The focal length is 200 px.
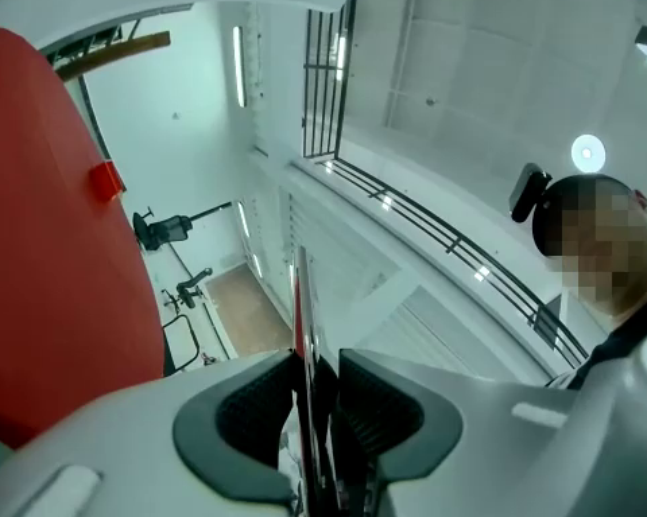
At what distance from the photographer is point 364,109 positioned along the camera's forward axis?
477.2 cm

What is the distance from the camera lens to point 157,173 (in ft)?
9.136

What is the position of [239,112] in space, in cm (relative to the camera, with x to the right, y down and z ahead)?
(-149.2, -262.9, 298.5)

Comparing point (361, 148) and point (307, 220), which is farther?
point (361, 148)

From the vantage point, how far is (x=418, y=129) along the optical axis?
3.922 m

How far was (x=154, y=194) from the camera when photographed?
299.5 cm

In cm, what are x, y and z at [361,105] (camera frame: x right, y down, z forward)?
(109.7, -421.9, 476.9)

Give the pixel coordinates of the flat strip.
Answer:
(305,321)

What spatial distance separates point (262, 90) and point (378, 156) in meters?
2.821

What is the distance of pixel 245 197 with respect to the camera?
15.037 ft

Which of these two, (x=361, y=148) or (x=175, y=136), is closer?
(x=175, y=136)

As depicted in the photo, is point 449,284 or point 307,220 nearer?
point 449,284

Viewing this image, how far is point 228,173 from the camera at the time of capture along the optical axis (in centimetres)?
370.6

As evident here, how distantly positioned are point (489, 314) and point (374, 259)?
3.942 ft

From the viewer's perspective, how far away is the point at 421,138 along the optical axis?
13.019 ft

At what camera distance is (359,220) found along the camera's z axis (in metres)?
2.175

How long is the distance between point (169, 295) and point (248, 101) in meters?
4.251

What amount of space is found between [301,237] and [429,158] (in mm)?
3178
